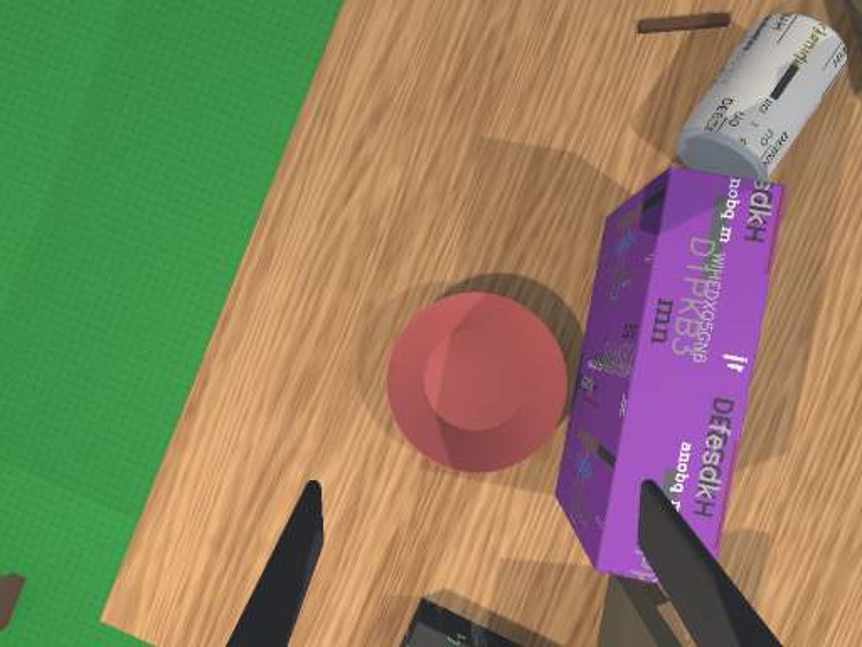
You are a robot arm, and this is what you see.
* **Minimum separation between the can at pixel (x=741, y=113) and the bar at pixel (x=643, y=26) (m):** 0.025
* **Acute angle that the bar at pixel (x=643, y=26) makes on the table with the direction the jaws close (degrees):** 2
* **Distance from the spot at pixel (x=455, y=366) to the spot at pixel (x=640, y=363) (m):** 0.182
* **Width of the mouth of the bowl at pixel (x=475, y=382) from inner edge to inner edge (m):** 0.142
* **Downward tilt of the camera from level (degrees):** 86
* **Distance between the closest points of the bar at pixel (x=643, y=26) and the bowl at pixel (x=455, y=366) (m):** 0.255
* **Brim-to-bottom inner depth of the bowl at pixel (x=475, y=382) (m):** 0.029
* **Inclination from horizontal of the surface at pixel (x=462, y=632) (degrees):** 89
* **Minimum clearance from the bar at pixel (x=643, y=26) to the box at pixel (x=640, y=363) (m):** 0.158
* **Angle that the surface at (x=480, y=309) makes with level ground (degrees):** 46
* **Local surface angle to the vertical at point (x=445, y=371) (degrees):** 90
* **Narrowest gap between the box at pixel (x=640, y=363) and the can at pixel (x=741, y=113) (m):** 0.043
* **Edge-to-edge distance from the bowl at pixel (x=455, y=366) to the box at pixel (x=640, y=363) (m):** 0.012
